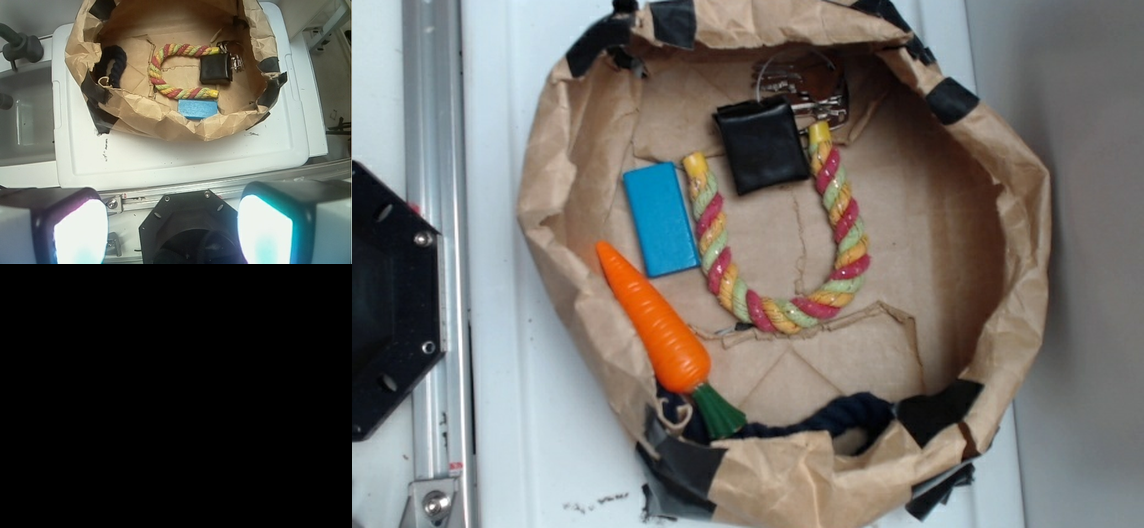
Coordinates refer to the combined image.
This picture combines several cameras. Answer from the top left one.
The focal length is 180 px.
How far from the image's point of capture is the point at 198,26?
1.013 ft

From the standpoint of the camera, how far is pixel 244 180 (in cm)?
30.1

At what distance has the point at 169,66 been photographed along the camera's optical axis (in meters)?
0.308

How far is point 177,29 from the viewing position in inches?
12.18

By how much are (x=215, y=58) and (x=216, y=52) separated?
0.014 metres

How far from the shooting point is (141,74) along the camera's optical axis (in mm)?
307

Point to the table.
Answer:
[181, 160]

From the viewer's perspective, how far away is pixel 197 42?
30.8 cm

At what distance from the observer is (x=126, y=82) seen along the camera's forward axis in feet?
1.000

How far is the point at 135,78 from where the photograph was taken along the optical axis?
0.307 m

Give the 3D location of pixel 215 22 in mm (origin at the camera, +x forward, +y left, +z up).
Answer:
(307, -84, 196)

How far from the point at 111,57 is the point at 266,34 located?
231mm

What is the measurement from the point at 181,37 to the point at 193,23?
1.28 inches

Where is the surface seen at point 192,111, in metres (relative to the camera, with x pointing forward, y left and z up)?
(0.291, -0.041, 0.036)
